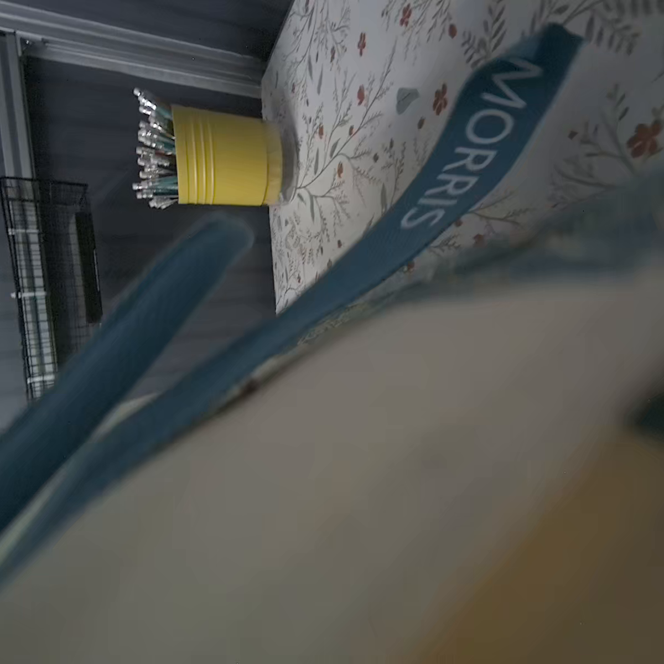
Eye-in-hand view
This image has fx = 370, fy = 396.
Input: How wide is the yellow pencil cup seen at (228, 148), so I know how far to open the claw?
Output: 0.130m
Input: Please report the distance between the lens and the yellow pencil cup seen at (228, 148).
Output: 0.473m
